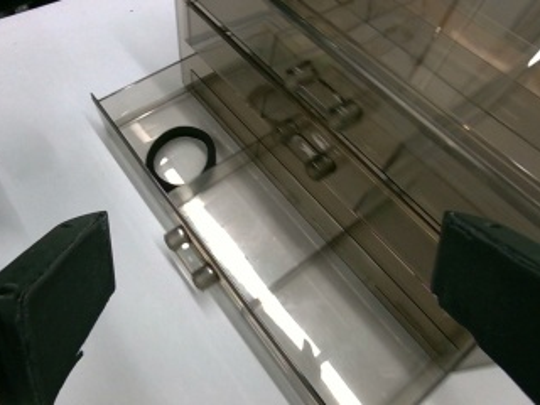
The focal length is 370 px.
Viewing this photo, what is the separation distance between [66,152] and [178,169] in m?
0.072

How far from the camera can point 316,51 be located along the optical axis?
14.2 centimetres

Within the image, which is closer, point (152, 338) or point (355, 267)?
point (152, 338)

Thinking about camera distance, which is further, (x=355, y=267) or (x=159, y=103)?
(x=159, y=103)

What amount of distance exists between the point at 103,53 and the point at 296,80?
19.4 centimetres

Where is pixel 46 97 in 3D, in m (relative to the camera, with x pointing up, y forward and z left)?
(0.073, 0.241, 0.155)

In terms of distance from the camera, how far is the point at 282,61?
16.1 centimetres

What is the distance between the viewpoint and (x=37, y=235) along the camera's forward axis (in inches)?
7.54

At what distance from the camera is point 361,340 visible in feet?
0.614

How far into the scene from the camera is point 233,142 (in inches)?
9.40

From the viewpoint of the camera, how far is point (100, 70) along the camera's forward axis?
0.850ft

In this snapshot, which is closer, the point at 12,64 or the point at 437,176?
the point at 437,176

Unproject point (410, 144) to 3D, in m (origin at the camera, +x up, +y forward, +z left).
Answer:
(0.020, 0.132, -0.049)

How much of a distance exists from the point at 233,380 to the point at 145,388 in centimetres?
4.0

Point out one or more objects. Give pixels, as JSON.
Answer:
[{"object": "black ring", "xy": [181, 157]}]

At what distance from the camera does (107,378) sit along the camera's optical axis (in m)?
0.162

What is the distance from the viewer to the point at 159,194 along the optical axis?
192 mm

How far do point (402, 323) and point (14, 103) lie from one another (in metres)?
0.276
